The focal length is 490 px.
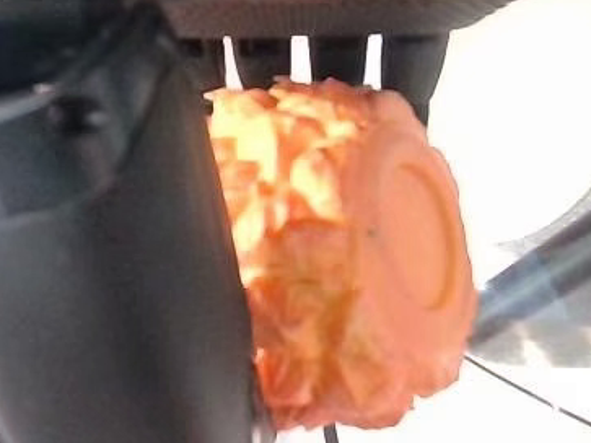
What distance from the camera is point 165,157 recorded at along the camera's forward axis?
53mm

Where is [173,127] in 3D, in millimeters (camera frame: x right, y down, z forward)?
(-14, -11, 54)

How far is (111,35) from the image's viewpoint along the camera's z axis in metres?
0.05

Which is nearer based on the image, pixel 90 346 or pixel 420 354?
pixel 90 346

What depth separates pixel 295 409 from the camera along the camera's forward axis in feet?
0.31

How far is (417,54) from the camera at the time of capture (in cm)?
11.5

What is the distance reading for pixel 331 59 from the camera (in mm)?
116

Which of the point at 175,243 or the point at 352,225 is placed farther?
the point at 352,225

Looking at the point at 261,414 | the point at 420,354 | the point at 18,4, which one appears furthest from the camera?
the point at 420,354

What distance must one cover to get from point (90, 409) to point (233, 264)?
0.03 meters

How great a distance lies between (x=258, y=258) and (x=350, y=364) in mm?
27

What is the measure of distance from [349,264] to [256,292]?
18 mm

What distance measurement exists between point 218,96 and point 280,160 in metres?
0.03

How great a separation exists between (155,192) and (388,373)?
66 millimetres

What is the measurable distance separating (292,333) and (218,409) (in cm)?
2.6

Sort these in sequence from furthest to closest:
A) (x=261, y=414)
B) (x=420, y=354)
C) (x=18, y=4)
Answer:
(x=420, y=354) > (x=261, y=414) > (x=18, y=4)

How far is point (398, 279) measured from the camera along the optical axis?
10.2 cm

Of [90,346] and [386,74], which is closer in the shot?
[90,346]

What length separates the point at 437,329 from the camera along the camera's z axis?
0.369 ft

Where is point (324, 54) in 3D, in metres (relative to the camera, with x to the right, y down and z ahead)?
(0.007, -0.041, 0.115)

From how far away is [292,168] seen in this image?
93mm

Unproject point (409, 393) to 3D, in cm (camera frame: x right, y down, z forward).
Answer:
(2.4, 3.6, 10.7)

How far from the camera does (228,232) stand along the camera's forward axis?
0.07 metres
